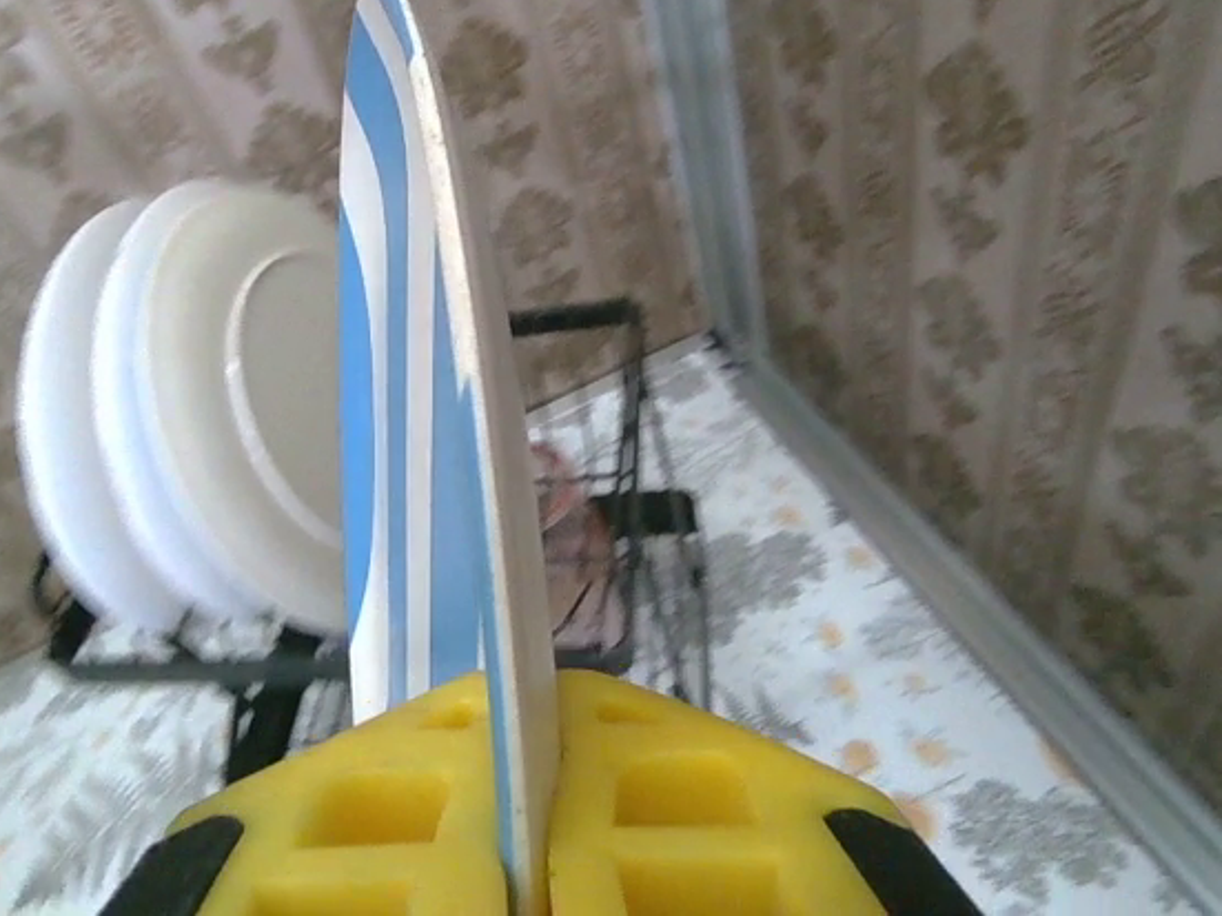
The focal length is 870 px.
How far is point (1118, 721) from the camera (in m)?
0.493
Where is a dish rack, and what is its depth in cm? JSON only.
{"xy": [593, 426], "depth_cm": 74.0}
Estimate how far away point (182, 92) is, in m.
0.544
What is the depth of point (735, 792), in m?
0.068
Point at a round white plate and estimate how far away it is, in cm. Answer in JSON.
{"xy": [96, 555], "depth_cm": 32.3}
